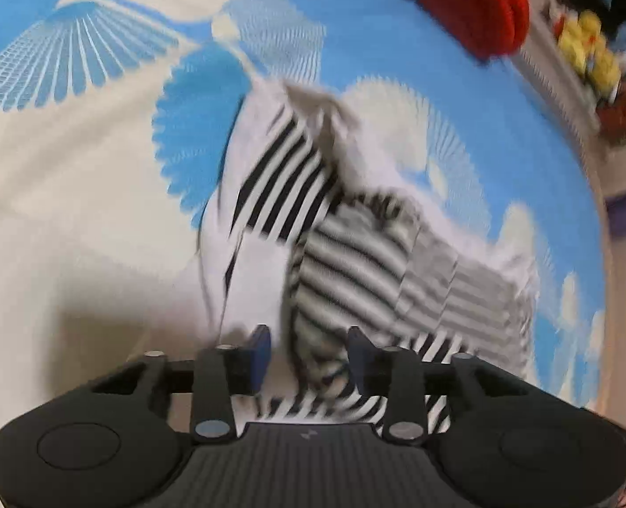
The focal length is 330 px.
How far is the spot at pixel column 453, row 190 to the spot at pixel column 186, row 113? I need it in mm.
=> 301
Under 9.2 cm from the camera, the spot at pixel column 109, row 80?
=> no
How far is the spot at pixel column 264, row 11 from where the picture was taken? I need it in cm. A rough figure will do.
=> 27
